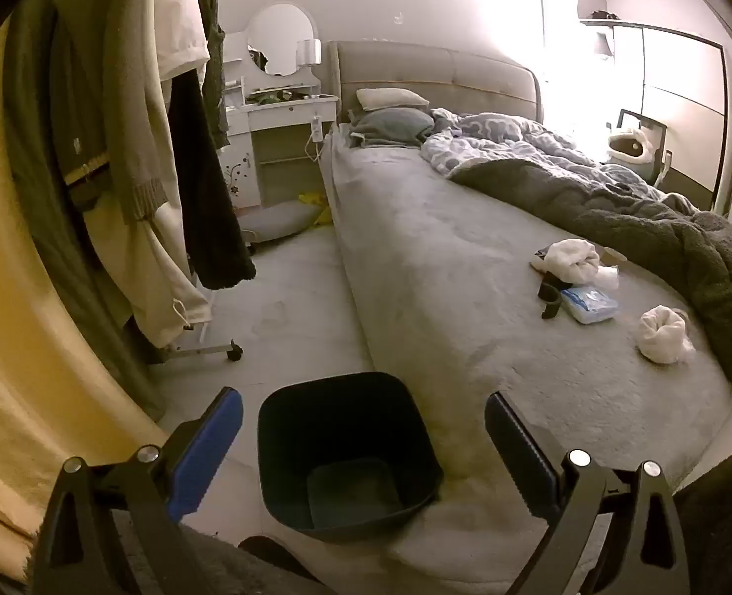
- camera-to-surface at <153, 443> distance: 49.9 cm
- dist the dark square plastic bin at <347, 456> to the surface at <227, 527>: 30.6 cm
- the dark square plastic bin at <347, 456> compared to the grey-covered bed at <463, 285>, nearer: the grey-covered bed
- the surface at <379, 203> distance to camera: 66.8 cm
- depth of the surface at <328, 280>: 111.6 cm
